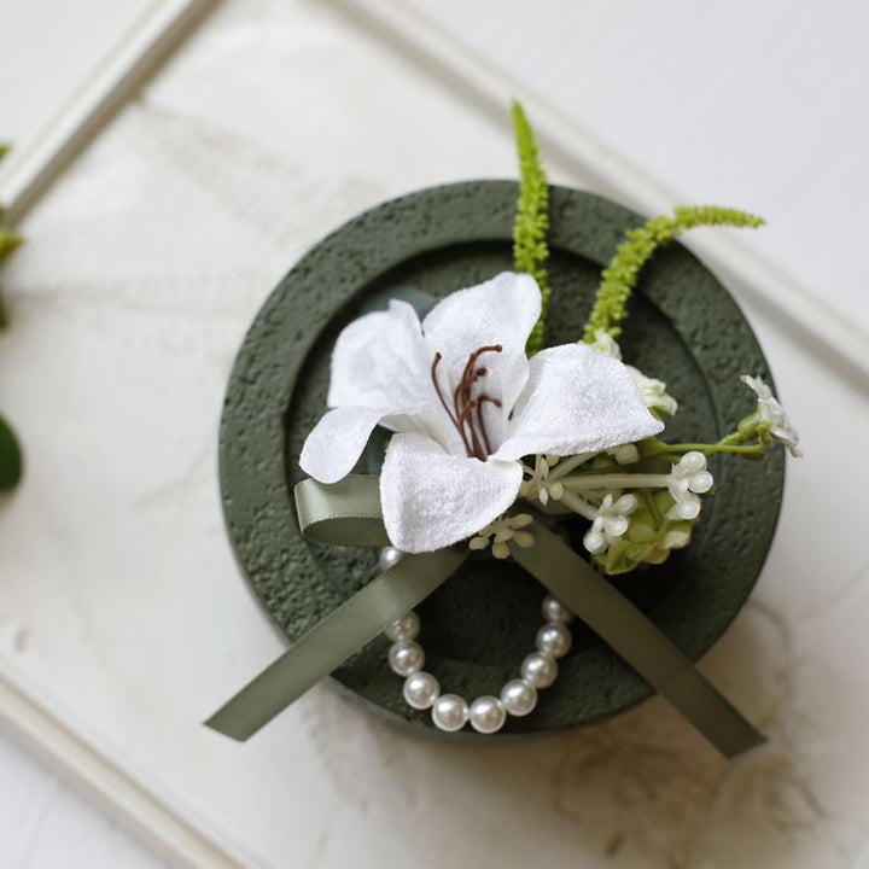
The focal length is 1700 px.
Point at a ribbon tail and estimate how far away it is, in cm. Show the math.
Pixel: (333, 641)
Edge pixels: (217, 730), (466, 549)
Span in pixels = sqrt((466 - 217)**2 + (730 - 549)**2) = 308 px
Physical span ~ 6.6 cm
Distance = focal length * physical span / span in pixels = 1700 * 6.6 / 308 = 36.4 cm
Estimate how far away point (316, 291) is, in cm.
39.0
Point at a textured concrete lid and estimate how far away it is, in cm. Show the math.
Pixel: (495, 592)
Edge pixels: (239, 365), (770, 534)
Span in pixels = sqrt((770 - 239)**2 + (534 - 365)**2) = 557 px
Physical span ~ 12.6 cm
Distance = focal length * physical span / span in pixels = 1700 * 12.6 / 557 = 38.5 cm
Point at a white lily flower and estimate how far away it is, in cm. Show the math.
Pixel: (466, 409)
Edge pixels: (307, 442), (629, 373)
Span in pixels = sqrt((629 - 307)**2 + (442 - 373)**2) = 329 px
Physical span ~ 6.6 cm
Distance = focal length * physical span / span in pixels = 1700 * 6.6 / 329 = 34.1 cm
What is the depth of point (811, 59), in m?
0.458
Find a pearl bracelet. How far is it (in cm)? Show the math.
Pixel: (487, 704)
Edge pixels: (390, 665), (557, 672)
Span in pixels = sqrt((557 - 390)**2 + (672 - 665)**2) = 167 px
Physical span ~ 3.7 cm
Distance = focal length * physical span / span in pixels = 1700 * 3.7 / 167 = 37.7 cm
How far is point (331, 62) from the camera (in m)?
0.459
